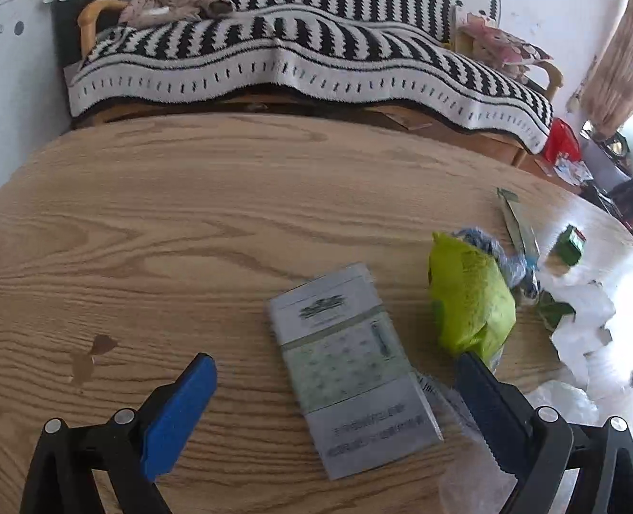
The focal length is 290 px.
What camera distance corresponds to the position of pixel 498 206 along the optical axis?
28.2cm

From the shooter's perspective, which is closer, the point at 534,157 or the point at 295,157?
the point at 295,157

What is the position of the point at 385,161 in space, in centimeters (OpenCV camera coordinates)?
(7.1, -10.1, 29.2)

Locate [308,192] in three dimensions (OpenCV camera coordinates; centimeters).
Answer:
(-0.7, -5.5, 24.4)

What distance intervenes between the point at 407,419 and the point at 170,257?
177 millimetres

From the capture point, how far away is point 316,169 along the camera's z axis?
0.868 feet

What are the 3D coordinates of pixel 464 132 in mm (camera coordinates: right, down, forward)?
(474, -414, 816)

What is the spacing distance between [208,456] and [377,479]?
0.089 m

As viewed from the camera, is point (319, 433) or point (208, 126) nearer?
point (319, 433)

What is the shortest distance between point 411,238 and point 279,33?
27.58 inches

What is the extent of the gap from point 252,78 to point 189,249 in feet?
2.144

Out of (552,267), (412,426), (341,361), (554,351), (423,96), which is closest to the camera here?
(412,426)

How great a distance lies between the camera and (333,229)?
0.222 m

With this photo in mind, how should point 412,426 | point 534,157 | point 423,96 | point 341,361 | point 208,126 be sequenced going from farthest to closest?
point 534,157, point 423,96, point 208,126, point 341,361, point 412,426

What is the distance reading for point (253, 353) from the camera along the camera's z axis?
15.6 centimetres

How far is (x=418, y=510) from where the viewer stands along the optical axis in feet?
0.353

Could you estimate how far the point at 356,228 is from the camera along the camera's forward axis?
0.226 m

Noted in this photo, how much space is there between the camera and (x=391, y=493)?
114 mm

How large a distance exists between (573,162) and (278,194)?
8.387 feet

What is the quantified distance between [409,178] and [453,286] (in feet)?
0.558

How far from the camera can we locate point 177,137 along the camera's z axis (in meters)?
0.277

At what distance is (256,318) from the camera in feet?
0.557

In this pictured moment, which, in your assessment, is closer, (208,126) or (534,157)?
(208,126)
